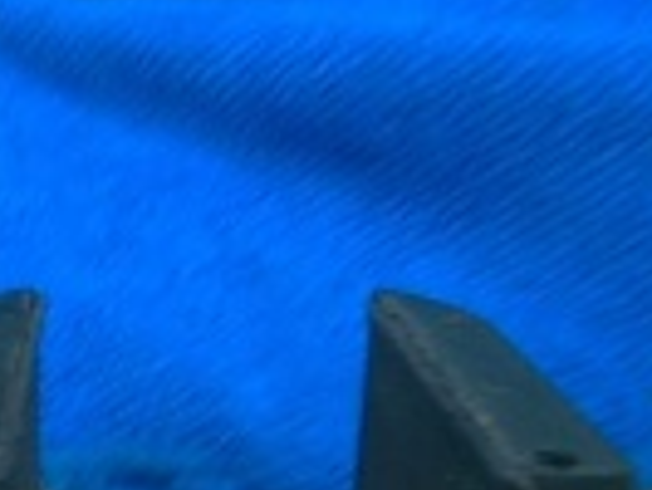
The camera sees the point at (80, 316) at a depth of 135 millimeters.
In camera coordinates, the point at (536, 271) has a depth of 147 millimeters.
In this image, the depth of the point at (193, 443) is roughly 117 millimeters.
